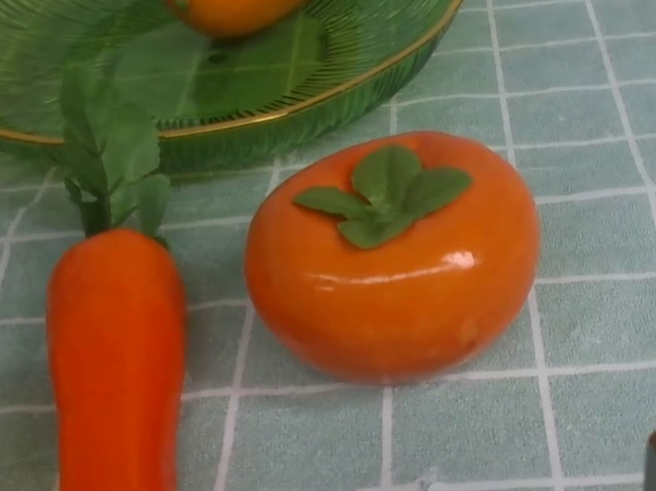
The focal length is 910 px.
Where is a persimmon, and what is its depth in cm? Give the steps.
Location: (395, 235)
Edges: (255, 307), (537, 213)
Span in pixels = sqrt((537 - 255)^2 + (307 - 213)^2) = 297 px
True span: about 8.7 cm
Distance = focal length * true span / span in pixels = 910 * 8.7 / 297 = 26.7 cm
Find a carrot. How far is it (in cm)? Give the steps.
Location: (116, 296)
Edges: (48, 347), (186, 347)
Span in pixels = 186 - 48 = 138 px
True span: about 3.8 cm
Distance = focal length * true span / span in pixels = 910 * 3.8 / 138 = 25.1 cm
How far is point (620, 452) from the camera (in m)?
0.25
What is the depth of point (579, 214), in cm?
33.0
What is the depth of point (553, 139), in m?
0.37
